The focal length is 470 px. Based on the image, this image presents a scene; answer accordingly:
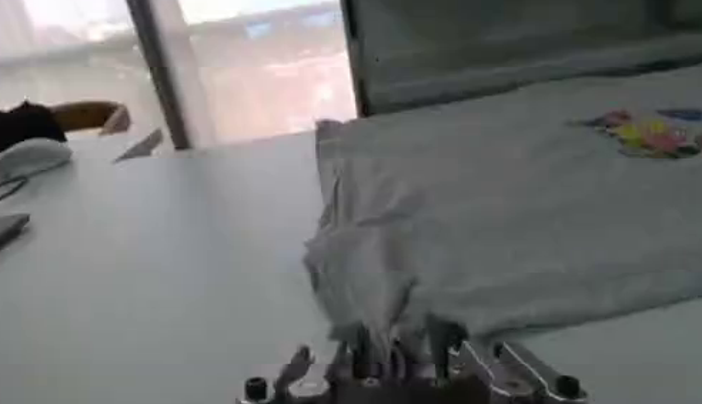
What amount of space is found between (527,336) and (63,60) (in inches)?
78.73

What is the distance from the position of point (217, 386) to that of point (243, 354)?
0.065 ft

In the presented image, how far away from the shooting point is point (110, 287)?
11.87 inches

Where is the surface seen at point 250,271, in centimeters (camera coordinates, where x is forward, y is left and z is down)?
(29.1, 6.2, 4.3)

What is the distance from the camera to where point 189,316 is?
26.0cm

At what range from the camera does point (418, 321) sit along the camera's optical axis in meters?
0.220

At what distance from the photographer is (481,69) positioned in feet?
3.733

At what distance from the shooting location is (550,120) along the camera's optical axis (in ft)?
1.482

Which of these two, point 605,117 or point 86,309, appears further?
point 605,117

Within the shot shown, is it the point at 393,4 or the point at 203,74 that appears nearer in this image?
the point at 393,4

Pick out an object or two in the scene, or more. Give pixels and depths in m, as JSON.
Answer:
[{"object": "cloth", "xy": [538, 196], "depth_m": 0.317}]

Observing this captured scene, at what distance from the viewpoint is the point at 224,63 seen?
172.7cm

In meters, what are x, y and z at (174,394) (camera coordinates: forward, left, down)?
(0.207, 0.078, 0.085)

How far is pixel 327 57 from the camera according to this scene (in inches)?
66.53

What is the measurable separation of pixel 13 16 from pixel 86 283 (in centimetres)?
184.3

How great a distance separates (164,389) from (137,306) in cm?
8.1

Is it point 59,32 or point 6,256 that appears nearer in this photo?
point 6,256

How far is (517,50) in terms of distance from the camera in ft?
3.614
